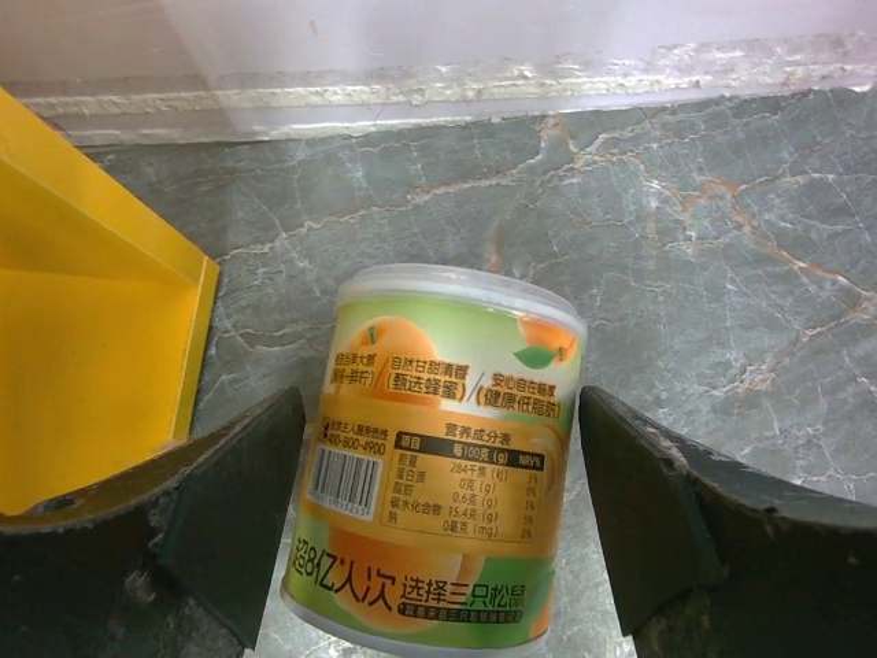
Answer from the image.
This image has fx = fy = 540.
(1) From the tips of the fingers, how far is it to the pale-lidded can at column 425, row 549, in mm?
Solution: 43
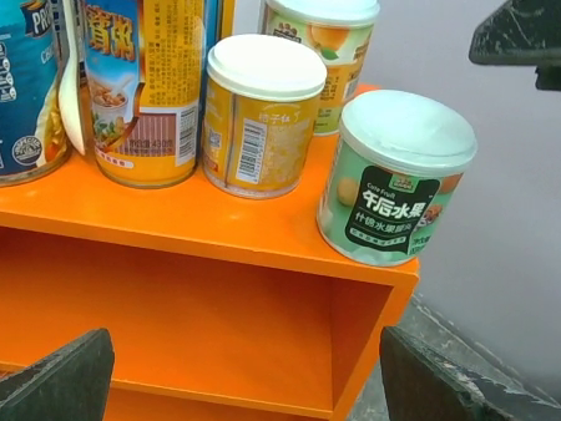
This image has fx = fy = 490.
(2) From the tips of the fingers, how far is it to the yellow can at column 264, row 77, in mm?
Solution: 157
